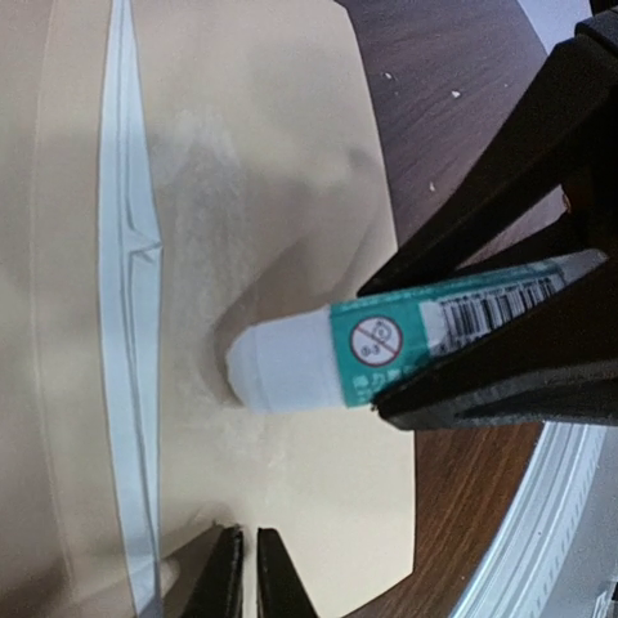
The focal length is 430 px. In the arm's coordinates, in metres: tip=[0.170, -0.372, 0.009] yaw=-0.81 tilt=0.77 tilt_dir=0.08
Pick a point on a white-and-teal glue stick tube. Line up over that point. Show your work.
White-and-teal glue stick tube: pixel (335, 354)
Where the gripper would land: (240, 541)
Error right in the image ≈ 0.005 m
Error up in the image ≈ 0.044 m
Image right, in the arm's axes = (cos(yaw), sin(yaw)) = (cos(-0.81), sin(-0.81)) = (0.689, -0.724)
Image up, in the arm's axes = (-sin(yaw), cos(yaw)) = (0.724, 0.689)
Move = error right · image right + error up · image up = 0.005 · (0.689, -0.724) + 0.044 · (0.724, 0.689) = (0.035, 0.027) m
Goal = tip + move = (0.170, -0.372) + (0.035, 0.027) = (0.205, -0.345) m
Length of the move = √(0.035² + 0.027²) = 0.044 m
Lined up before moving (within 0.02 m)? 0.044 ≥ 0.02, so no
